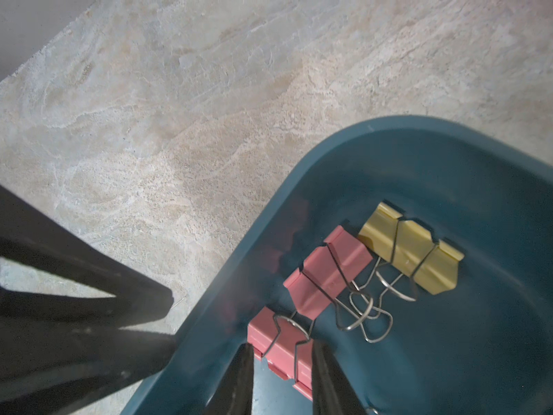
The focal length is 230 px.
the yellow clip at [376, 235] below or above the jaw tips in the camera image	Above
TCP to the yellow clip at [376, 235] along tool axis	5.0 cm
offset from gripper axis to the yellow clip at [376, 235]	Right by 5.1 cm; up by 2.3 cm
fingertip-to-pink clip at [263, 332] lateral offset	Left by 1.2 cm
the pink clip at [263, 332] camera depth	13.8 cm
